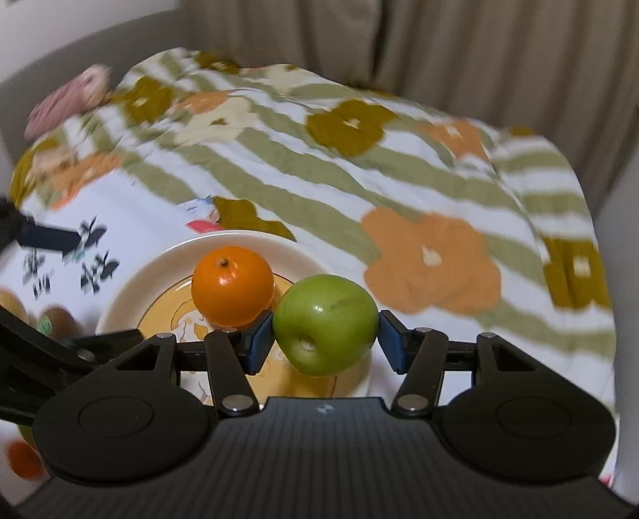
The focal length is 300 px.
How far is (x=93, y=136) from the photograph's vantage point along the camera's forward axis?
2.413 ft

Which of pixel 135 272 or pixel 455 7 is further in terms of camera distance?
pixel 455 7

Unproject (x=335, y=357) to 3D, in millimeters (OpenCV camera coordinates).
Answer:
(5, 47, 119)

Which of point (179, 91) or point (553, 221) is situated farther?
point (179, 91)

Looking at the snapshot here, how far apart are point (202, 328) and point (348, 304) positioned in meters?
0.143

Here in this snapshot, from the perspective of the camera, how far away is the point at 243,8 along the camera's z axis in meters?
1.046

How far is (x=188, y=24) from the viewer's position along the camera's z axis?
3.837 ft

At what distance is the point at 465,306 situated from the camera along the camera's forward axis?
0.448 metres

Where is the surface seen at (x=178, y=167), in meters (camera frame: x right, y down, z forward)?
(-0.379, -0.210, 0.697)

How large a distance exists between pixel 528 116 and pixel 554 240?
1.939ft

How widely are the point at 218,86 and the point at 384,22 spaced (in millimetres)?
709

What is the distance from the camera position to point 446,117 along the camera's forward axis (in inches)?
37.81

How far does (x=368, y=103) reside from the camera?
0.825 meters

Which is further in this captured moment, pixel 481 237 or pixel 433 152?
pixel 433 152

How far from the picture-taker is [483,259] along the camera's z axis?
49.3cm

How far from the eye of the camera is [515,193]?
2.242 ft

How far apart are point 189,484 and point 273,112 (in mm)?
940
